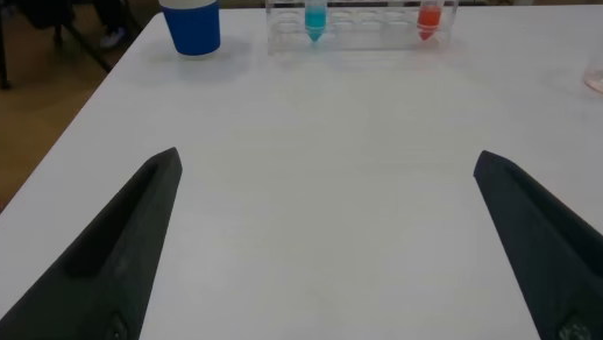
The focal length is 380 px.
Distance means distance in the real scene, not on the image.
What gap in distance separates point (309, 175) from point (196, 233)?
0.105 metres

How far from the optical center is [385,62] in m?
0.478

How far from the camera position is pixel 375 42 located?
507mm

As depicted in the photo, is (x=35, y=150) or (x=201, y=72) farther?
(x=35, y=150)

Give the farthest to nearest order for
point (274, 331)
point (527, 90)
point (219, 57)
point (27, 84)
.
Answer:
point (27, 84), point (219, 57), point (527, 90), point (274, 331)

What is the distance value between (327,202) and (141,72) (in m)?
0.305

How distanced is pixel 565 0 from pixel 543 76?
9.838ft

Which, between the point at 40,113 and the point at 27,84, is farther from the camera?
the point at 27,84

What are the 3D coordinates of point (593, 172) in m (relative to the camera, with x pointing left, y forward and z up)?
(-0.253, 0.324, -0.003)

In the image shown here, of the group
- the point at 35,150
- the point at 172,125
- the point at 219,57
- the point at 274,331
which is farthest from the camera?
the point at 35,150

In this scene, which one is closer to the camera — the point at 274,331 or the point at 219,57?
the point at 274,331

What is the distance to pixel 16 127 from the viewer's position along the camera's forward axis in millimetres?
1612

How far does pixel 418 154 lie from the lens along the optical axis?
34.4 cm

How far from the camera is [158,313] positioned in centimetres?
23.1

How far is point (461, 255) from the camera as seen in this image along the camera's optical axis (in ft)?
0.857

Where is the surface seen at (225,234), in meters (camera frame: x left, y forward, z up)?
(0.056, 0.276, -0.048)

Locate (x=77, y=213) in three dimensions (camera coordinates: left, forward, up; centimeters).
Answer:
(17.7, 29.4, -3.5)

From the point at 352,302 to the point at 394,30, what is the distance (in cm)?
38.9

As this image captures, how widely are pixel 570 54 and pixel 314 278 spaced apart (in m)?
0.480

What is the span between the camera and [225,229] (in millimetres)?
280

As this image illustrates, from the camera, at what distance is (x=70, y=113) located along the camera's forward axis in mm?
1686

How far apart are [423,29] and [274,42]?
0.193m

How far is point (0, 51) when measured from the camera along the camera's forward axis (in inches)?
71.91
